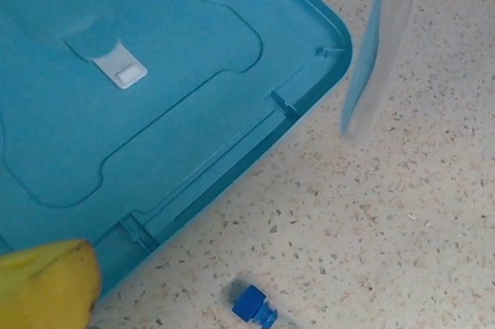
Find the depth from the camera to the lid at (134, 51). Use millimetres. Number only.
269
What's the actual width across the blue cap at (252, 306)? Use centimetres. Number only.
1.4
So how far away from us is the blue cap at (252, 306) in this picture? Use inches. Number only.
8.5
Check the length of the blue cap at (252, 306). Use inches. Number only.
0.8
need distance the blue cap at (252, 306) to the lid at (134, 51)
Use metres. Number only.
0.161
